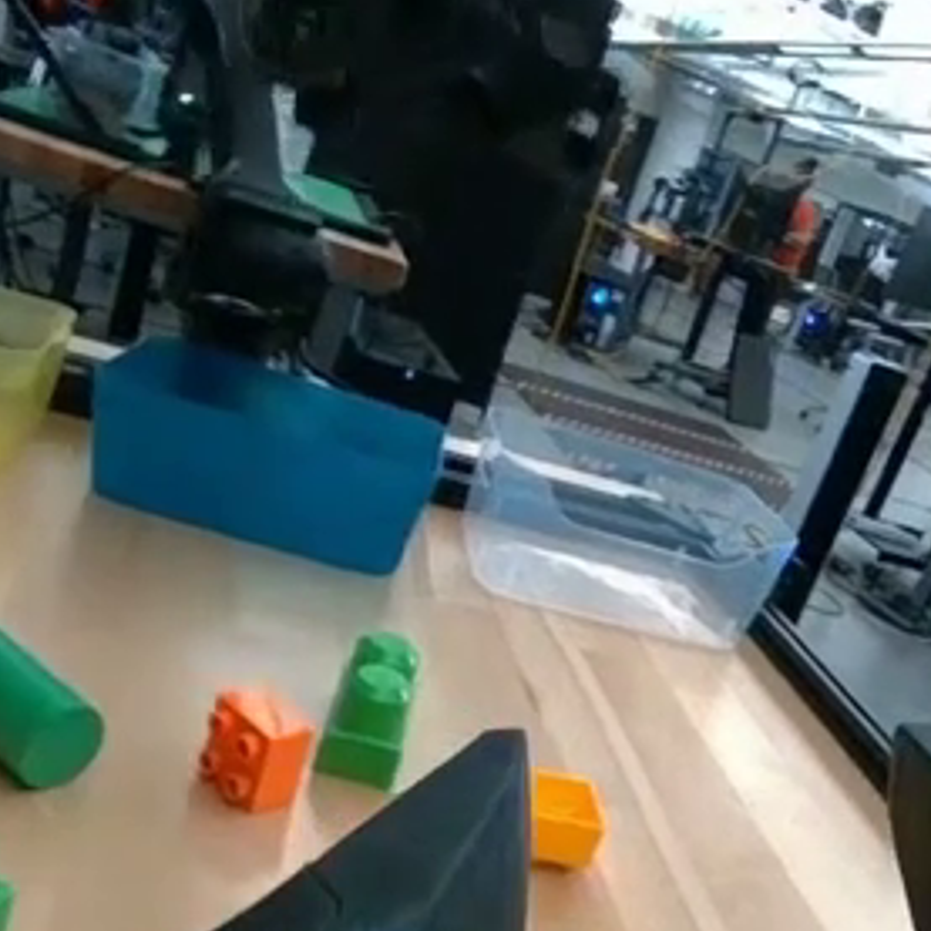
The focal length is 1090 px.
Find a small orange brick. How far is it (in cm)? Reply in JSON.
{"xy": [257, 754], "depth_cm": 37.4}
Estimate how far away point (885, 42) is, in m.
4.84
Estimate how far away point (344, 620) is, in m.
0.55
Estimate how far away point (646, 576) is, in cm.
66.2
